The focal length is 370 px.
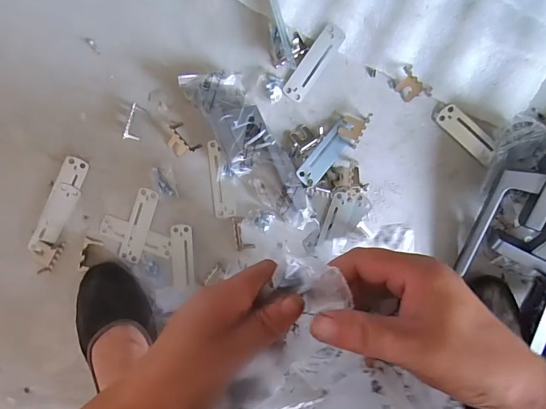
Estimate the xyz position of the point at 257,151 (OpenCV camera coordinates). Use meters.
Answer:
(-0.018, -0.062, 0.427)

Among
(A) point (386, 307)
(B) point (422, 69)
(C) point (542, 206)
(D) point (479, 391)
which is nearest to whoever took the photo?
(D) point (479, 391)

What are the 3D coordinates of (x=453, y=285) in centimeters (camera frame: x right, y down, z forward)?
(10.2, 4.6, 21.0)

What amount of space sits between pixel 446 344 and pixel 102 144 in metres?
0.425

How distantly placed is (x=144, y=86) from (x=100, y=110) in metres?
0.063

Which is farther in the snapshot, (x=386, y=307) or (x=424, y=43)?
(x=424, y=43)

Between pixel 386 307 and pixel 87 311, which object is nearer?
pixel 386 307

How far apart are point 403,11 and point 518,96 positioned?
167mm

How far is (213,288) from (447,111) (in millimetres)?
357

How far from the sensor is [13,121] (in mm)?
462

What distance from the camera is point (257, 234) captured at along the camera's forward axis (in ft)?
1.510

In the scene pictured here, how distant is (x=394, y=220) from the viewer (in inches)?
18.04

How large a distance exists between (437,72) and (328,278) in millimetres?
325

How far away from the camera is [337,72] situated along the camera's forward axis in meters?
0.444

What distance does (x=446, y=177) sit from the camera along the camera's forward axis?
45.1 centimetres

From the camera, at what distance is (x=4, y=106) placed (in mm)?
460

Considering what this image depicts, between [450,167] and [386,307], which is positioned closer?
[386,307]

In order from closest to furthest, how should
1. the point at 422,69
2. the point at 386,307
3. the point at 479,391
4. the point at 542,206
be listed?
the point at 479,391
the point at 386,307
the point at 542,206
the point at 422,69

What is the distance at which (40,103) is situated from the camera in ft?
1.501

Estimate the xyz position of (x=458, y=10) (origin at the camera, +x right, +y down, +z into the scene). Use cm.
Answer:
(21.2, -22.2, 42.4)

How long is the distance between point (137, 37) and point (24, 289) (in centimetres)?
35.0

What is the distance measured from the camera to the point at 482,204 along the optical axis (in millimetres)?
436

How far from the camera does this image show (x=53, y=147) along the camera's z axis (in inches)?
17.99
